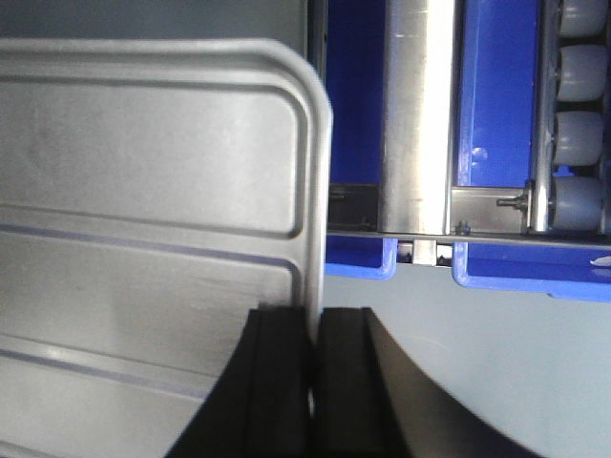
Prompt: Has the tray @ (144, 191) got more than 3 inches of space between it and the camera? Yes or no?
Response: Yes.

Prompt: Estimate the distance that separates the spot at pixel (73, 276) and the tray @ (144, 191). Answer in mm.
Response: That's roughly 41 millimeters.

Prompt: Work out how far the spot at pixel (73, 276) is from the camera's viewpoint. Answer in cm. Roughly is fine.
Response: That's 16 centimeters.

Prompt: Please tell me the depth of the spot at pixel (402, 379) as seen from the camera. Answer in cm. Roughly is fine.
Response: Depth: 8 centimeters.

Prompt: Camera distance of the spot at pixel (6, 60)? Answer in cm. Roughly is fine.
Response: 14 centimeters from the camera.

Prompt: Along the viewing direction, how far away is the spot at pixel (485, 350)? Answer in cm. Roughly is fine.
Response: It's about 88 centimeters away.

